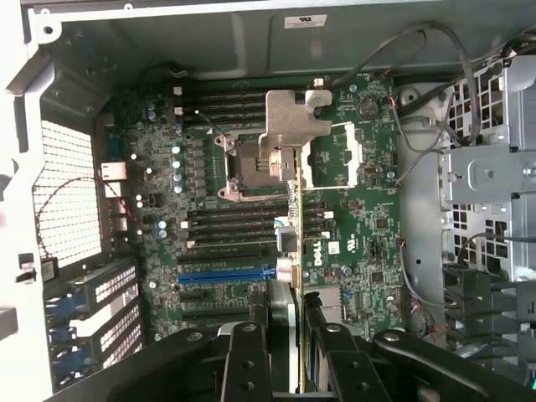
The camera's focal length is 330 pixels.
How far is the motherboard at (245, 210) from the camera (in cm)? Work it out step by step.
Actual size ≈ 28.2 cm
Endpoints: (135, 216), (398, 203)
Size in pixels = √((398 - 135)² + (216 - 203)²) = 263 px
Distance from the camera = focal length · actual size / size in pixels = 330 · 28.2 / 263 = 35.4 cm
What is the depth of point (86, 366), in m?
0.247
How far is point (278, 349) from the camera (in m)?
0.127
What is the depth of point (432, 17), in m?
0.244
